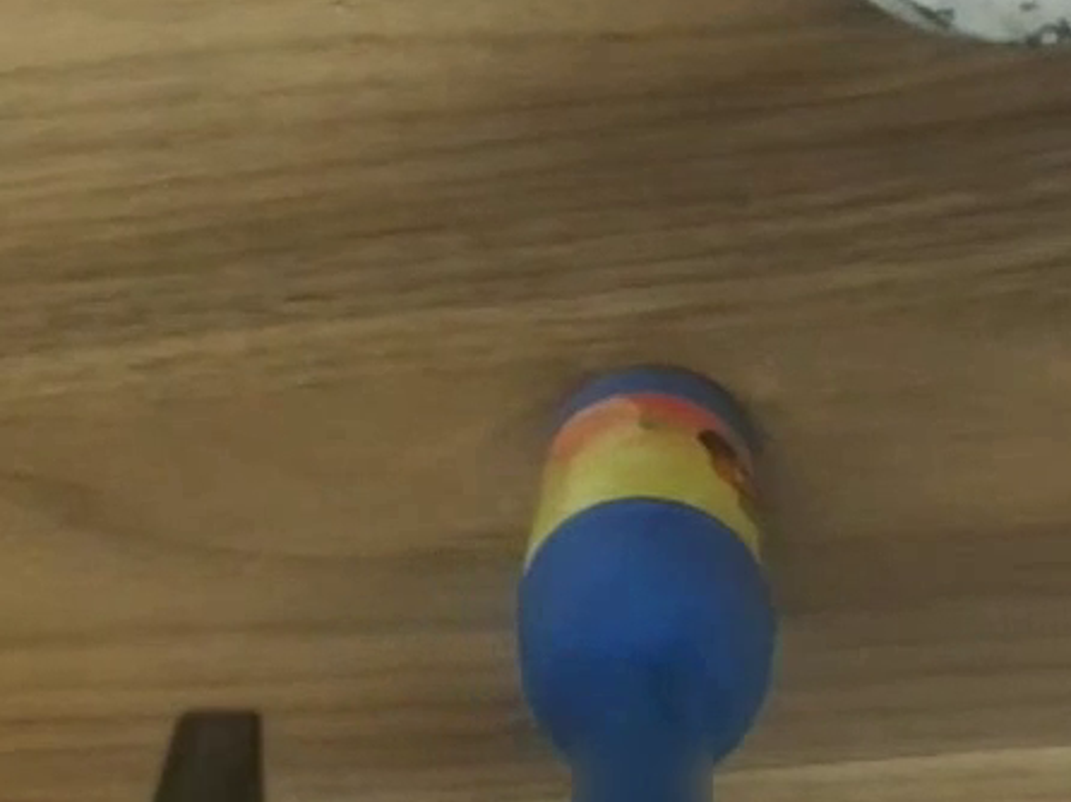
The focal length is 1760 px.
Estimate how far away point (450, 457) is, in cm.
28.1
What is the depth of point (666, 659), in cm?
20.1
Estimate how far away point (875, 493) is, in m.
0.275
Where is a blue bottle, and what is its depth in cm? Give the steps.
Position in the image: (647, 620)
Endpoints: (517, 665), (773, 642)
Span in the image = sqrt((773 - 517)**2 + (665 - 642)**2) = 257 px
Physical span ~ 3.1 cm
Distance = focal length * physical span / span in the image = 1760 * 3.1 / 257 = 21.2 cm
